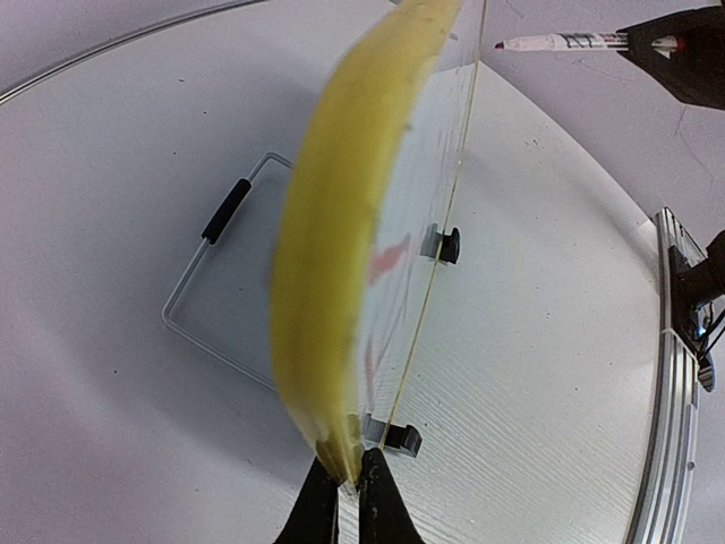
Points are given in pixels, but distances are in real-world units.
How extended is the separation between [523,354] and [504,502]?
4.80 inches

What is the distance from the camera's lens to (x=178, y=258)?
23.2cm

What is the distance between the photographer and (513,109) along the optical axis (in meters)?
0.521

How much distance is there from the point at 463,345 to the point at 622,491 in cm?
23.0

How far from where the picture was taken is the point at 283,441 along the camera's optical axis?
20.1 cm

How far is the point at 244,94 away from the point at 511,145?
13.10 inches

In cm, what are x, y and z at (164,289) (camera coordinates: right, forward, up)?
(-11.6, 21.9, -1.5)

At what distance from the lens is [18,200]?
8.02 inches

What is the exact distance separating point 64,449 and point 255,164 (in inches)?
9.46

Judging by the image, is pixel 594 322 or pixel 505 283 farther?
pixel 594 322

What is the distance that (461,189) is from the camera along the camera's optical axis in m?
0.365

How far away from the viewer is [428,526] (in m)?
0.199

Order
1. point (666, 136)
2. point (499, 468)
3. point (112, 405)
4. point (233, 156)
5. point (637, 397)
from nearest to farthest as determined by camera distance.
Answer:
point (112, 405) < point (499, 468) < point (233, 156) < point (637, 397) < point (666, 136)

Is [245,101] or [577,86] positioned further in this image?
[577,86]

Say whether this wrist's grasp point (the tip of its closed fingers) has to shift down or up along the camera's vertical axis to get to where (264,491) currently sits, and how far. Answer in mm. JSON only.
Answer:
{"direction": "down", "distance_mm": 72}

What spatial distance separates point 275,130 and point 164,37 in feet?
0.637

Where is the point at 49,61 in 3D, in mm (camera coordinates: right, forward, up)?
(-320, 279, 214)

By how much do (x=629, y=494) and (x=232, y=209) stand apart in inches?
17.09

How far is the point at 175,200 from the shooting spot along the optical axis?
0.823 feet

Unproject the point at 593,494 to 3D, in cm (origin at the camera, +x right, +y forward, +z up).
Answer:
(20.7, 24.7, -19.8)

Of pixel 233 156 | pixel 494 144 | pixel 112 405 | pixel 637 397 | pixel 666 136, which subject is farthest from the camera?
pixel 666 136

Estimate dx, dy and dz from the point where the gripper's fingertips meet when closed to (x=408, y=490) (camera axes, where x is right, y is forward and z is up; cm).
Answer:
(3.4, 11.5, -8.7)

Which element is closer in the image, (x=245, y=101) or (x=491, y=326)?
(x=491, y=326)

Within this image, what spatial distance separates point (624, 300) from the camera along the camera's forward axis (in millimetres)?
392

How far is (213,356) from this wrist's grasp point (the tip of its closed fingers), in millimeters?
143

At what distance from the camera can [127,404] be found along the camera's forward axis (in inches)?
7.04

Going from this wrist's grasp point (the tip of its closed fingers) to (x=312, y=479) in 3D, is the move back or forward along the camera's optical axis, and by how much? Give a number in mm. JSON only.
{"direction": "back", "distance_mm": 18}
